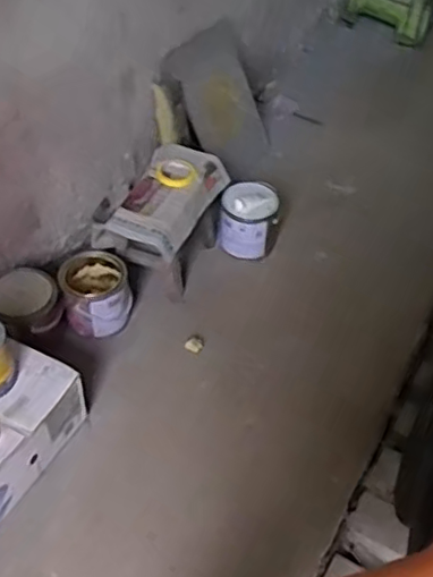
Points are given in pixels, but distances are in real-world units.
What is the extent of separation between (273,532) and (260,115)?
150.0 centimetres

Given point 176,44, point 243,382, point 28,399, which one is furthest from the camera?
point 176,44

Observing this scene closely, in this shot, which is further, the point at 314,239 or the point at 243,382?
the point at 314,239

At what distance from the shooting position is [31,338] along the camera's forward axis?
5.083ft

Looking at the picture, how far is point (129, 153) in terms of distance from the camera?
189.6 cm

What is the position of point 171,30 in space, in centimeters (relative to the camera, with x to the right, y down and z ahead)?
(-11.8, -70.3, 184.0)

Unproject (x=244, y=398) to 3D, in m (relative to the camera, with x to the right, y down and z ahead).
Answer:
(0.068, 0.258, 1.567)

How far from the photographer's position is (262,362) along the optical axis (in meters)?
1.633

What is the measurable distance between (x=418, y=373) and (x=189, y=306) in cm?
63.2

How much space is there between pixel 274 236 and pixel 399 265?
37.9cm

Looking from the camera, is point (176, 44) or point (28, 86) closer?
point (28, 86)

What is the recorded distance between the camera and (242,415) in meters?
1.539

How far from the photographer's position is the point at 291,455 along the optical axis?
1469 mm

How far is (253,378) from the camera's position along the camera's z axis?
160.6 centimetres

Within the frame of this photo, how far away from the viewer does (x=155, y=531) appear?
134.8 cm

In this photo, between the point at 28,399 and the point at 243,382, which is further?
the point at 243,382

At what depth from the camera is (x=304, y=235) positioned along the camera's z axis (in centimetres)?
200.5

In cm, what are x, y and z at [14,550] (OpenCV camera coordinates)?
(-37.9, 49.6, 130.8)

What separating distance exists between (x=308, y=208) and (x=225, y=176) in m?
0.345

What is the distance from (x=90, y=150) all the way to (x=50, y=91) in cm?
22.5

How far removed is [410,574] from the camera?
37.2 centimetres

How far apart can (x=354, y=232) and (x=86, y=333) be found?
0.842 meters

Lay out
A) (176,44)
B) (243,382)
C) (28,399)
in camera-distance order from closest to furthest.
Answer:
(28,399) < (243,382) < (176,44)
